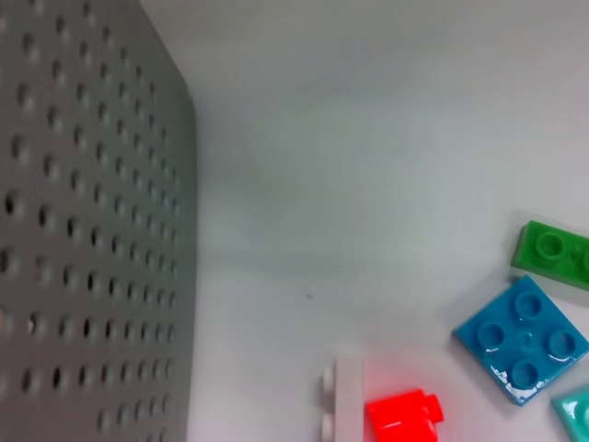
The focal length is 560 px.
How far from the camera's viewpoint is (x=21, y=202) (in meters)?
0.102

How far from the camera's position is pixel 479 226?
0.669 feet

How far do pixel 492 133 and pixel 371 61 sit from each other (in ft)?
0.179

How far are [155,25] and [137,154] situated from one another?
0.347 ft

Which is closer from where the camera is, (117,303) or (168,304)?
(117,303)

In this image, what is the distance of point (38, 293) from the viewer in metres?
0.106

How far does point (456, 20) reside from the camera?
0.726 feet

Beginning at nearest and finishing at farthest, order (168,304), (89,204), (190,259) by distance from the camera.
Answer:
(89,204) → (168,304) → (190,259)

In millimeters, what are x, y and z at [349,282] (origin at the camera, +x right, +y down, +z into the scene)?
(22, 21, 205)

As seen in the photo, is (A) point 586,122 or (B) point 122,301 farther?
(A) point 586,122

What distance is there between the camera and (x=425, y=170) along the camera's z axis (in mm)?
211

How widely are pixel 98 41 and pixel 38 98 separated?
0.108 feet

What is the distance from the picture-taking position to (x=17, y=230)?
101 millimetres

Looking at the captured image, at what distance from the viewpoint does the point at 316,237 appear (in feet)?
0.690

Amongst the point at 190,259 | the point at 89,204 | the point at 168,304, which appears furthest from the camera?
the point at 190,259

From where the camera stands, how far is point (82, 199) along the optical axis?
0.406ft

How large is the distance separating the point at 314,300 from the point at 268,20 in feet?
0.381

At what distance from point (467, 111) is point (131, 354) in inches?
5.86

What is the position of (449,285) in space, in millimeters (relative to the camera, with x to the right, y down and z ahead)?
(57, 22, 201)

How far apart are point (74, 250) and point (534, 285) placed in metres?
0.145

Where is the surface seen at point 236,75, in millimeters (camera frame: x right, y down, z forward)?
(-21, -60, 228)

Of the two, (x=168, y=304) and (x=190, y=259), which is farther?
(x=190, y=259)

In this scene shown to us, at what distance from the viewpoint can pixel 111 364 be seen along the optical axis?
13.5 cm
